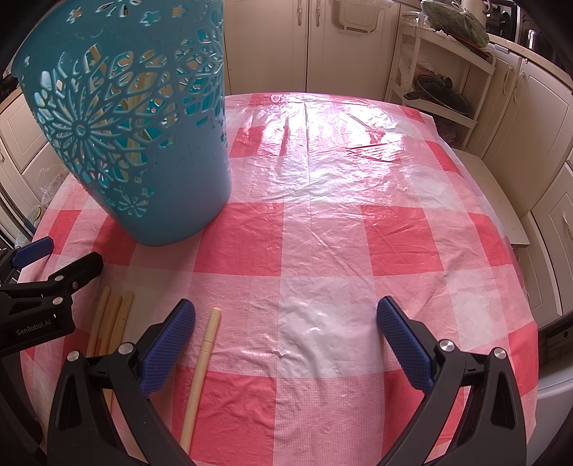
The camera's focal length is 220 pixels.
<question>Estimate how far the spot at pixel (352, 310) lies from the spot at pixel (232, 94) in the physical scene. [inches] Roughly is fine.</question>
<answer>45 inches</answer>
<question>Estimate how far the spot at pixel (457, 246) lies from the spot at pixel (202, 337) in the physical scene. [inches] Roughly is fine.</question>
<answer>7 inches</answer>
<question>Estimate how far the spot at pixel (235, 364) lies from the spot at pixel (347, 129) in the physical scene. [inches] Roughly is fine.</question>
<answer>9 inches</answer>
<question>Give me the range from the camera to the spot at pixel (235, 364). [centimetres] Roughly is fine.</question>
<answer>About 10 centimetres.</answer>
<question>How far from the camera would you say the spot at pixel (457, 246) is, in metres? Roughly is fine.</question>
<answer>Around 0.13 metres.</answer>
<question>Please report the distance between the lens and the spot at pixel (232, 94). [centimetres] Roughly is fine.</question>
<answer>That's 90 centimetres.</answer>
